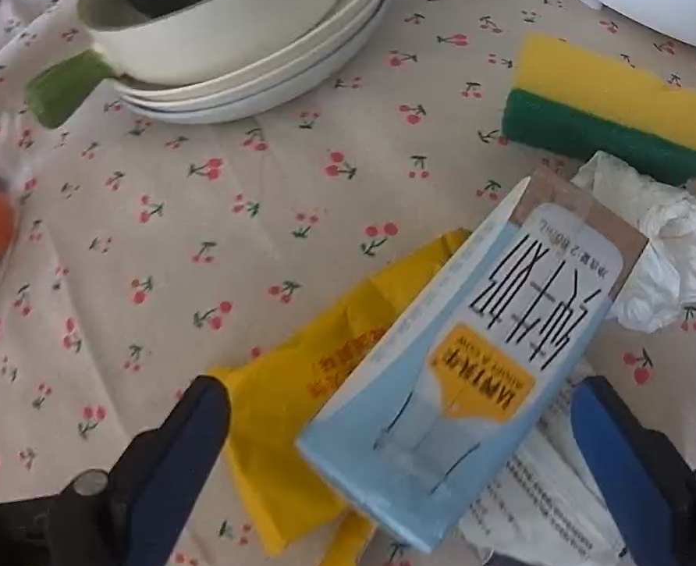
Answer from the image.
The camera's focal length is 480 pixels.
Estimate the camera's range to point <381, 138>. No need to be exact. Say it as you would aloud.
Two hundred sixteen millimetres.
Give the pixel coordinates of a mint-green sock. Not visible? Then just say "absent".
absent
How far into the scene is the cherry-print worktop located at <124, 248>, counting from the camera? No need to be exact. Say it as you would aloud. Not visible? Then just say "absent".
Two hundred fourteen millimetres.
How long would a straight line from point <567, 560> to the pale blue milk carton located at <467, 381> be? No need to be exact. Say it as you would aloud. Not visible? Then just say "absent".
Eighty millimetres.
What distance separates point <598, 40> from the camera? No need to be exact. Say it as you would aloud.
Two hundred thirty-two millimetres.
